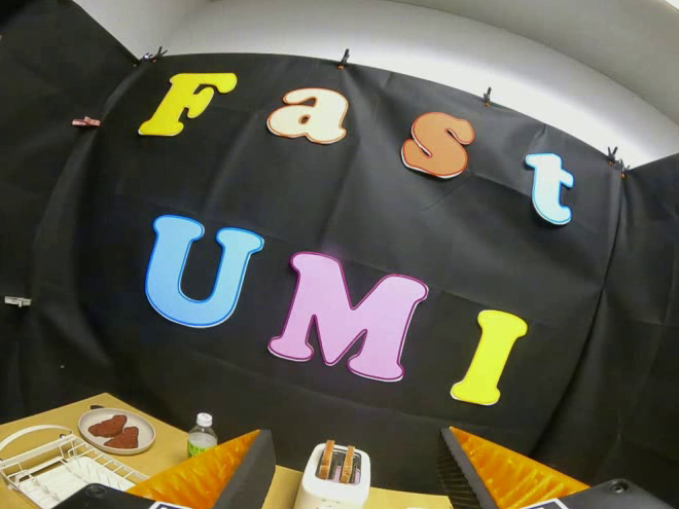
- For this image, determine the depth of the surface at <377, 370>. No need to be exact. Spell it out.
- seven hundred ninety-five millimetres
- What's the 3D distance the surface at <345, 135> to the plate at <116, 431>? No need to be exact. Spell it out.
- one thousand eighty-four millimetres
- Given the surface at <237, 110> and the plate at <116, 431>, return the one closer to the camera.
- the plate at <116, 431>
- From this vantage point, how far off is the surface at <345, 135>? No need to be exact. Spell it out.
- nine hundred sixteen millimetres
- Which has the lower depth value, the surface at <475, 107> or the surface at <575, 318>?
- the surface at <575, 318>
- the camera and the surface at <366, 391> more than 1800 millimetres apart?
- no
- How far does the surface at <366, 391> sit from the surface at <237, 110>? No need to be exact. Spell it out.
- one thousand twenty-two millimetres
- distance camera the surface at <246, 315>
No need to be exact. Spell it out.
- eight hundred thirty-four millimetres
